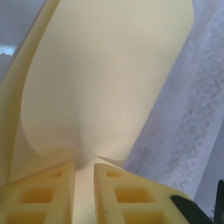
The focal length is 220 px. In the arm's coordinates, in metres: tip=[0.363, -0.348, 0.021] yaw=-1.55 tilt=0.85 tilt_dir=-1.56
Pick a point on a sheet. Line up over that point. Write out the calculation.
Sheet: at (103, 59)
Where the gripper would land: (74, 166)
Gap right in the picture ≈ 0.018 m
Gap up in the picture ≈ 0.046 m
Picture right, in the arm's axes = (cos(yaw), sin(yaw)) = (cos(-1.55), sin(-1.55)) = (0.021, -1.000)
Picture up, in the arm's axes = (-sin(yaw), cos(yaw)) = (1.000, 0.021)
Move = gap right * picture right + gap up * picture up = 0.018 * (0.021, -1.000) + 0.046 * (1.000, 0.021) = (0.046, -0.017) m
Goal = tip + move = (0.363, -0.348) + (0.046, -0.017) = (0.409, -0.365) m
Distance to move = sqrt(0.046^2 + (-0.017)^2) = 0.049 m
Lined up already (within 0.02 m)? 0.049 >= 0.02, so no
